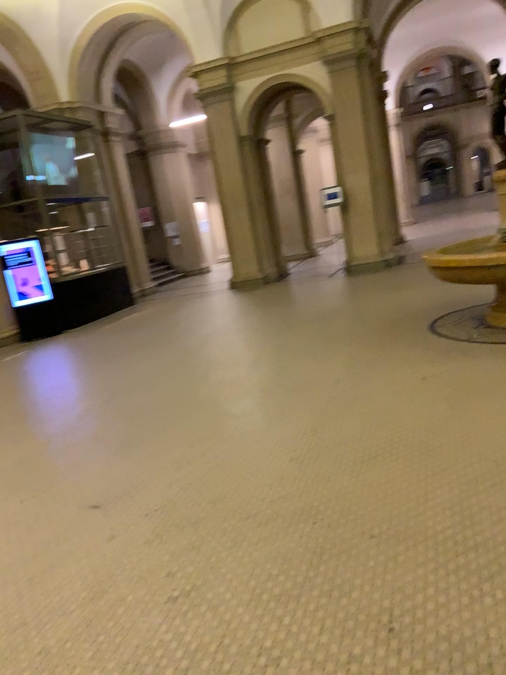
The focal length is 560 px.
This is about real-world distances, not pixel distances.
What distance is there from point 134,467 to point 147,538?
3.09 ft

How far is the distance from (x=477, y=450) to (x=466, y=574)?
42.7 inches

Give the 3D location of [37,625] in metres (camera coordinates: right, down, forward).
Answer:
(-0.87, 1.20, 2.28)

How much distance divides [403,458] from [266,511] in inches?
33.7

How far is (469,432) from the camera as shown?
3.32 meters

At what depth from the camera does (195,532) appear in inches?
108

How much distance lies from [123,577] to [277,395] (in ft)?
7.62

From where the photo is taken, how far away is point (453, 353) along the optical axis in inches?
190

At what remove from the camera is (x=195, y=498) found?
10.1 ft

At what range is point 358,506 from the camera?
2727mm

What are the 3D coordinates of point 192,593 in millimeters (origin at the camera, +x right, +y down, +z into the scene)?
(-244, 1083, 2303)

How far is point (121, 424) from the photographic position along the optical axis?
4.54m

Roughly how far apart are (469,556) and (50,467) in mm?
2837

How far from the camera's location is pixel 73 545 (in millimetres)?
2832

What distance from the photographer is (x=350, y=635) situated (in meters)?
1.93

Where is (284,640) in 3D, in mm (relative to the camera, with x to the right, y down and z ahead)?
(115, 1090, 1964)

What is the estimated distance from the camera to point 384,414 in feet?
12.6
